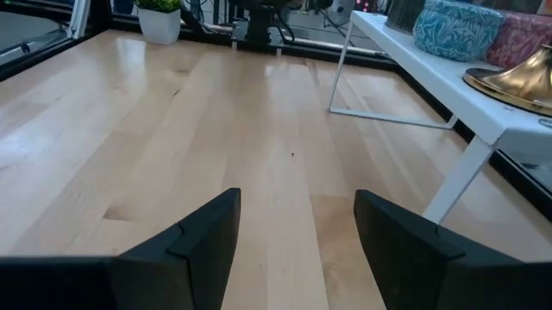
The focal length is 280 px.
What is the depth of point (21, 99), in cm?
35.6
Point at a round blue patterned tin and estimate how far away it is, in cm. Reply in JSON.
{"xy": [457, 26], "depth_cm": 21.5}
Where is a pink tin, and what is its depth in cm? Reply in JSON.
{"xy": [526, 30], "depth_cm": 21.8}
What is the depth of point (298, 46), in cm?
69.0
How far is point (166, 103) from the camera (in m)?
0.40
